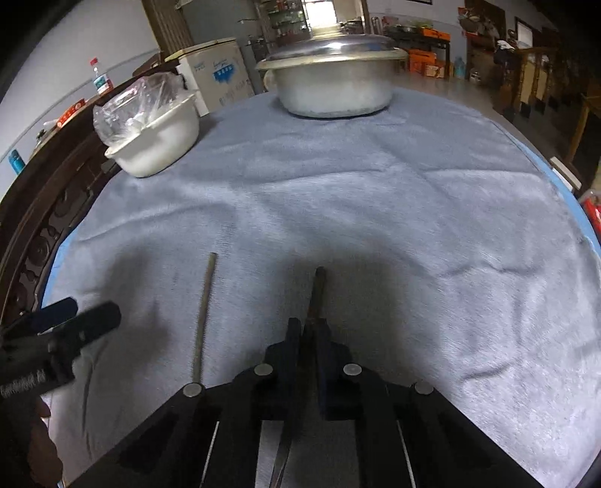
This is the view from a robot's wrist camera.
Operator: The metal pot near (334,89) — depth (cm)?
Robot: 22.3 cm
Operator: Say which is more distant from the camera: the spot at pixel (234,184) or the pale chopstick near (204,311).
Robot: the spot at pixel (234,184)
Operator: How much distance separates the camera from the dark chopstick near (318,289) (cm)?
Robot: 14.1 cm
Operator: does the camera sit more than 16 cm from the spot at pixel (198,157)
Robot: yes
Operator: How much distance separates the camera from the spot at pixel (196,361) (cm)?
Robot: 12.9 cm
